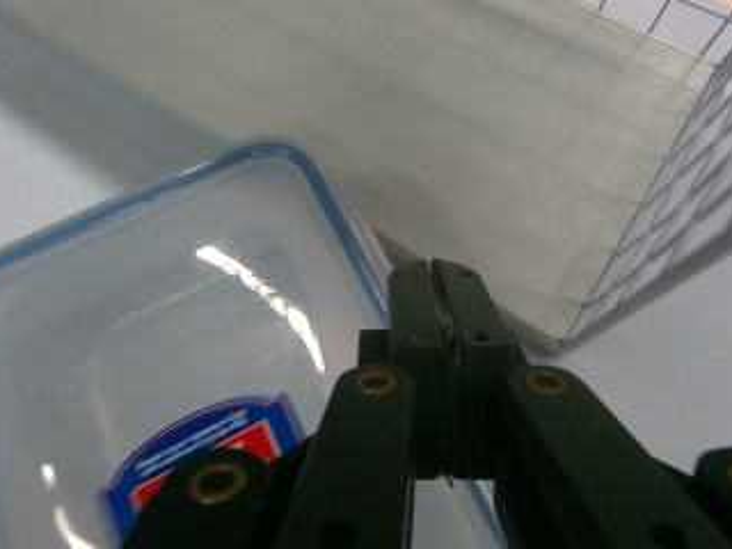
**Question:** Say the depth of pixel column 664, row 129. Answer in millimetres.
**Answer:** 210mm

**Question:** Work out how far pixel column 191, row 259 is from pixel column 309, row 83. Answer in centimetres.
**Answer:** 10.6cm

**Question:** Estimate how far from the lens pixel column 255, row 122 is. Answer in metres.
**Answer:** 0.233m

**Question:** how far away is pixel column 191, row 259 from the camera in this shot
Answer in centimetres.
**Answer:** 18.6cm

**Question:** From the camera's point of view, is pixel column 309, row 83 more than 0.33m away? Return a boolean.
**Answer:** false

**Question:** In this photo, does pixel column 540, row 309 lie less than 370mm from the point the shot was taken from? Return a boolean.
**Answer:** true

